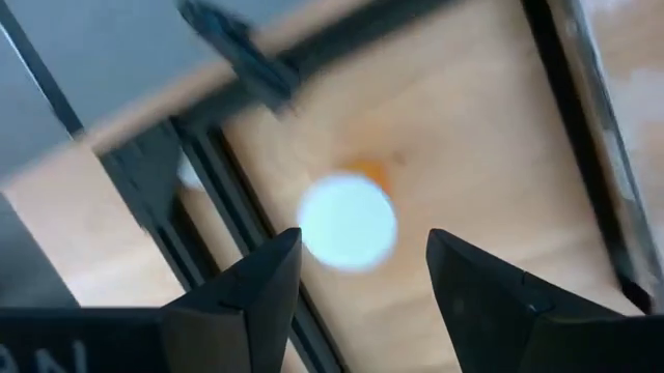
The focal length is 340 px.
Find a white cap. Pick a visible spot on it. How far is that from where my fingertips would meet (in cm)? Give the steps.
Where the fingertips would meet: at (366, 248), depth ≈ 11.0 cm
White cap: at (347, 219), depth ≈ 15.3 cm
Ahead = object depth - fingertip depth = 15.3 - 11.0 = 4.3 cm
Right of the fingertips ≈ -0.5 cm
Down from the fingertips ≈ -0.6 cm
Total distance = sqrt(ahead^2 + right^2 + down^2) = sqrt(4.3^2 + (-0.5)^2 + (-0.6)^2) = 4.4 cm
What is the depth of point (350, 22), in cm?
17.6
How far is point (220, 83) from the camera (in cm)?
19.5
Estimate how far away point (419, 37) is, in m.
0.188
